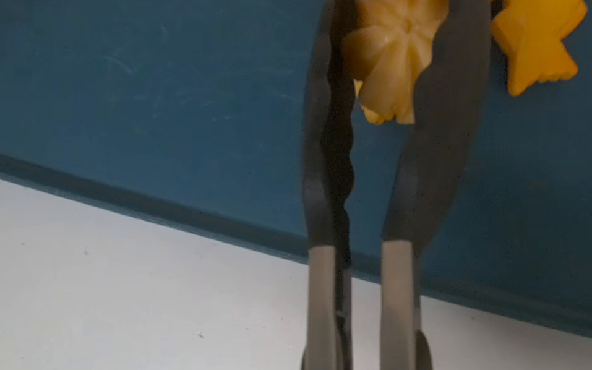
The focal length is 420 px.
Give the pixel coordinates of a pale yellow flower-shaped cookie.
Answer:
[399, 44]

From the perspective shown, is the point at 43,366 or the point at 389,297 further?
the point at 43,366

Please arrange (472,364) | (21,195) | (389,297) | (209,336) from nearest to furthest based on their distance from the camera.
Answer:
1. (389,297)
2. (472,364)
3. (209,336)
4. (21,195)

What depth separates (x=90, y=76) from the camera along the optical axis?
0.711 feet

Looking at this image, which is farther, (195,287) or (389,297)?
(195,287)

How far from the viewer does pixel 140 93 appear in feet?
0.69

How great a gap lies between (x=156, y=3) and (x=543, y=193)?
196 millimetres

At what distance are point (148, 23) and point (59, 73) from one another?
1.82 inches

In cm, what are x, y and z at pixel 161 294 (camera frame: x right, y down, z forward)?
(-5.9, 4.7, 19.4)

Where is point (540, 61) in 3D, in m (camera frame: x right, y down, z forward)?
(0.107, -0.050, 0.175)

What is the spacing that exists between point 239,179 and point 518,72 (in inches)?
5.11

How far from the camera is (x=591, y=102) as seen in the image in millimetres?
178

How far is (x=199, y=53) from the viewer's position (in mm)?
211

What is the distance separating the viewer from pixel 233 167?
0.20 meters

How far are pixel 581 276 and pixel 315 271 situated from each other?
0.14 metres

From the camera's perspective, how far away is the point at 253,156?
0.645 ft

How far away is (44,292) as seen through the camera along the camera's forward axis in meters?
0.20

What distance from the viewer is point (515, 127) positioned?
0.18 metres
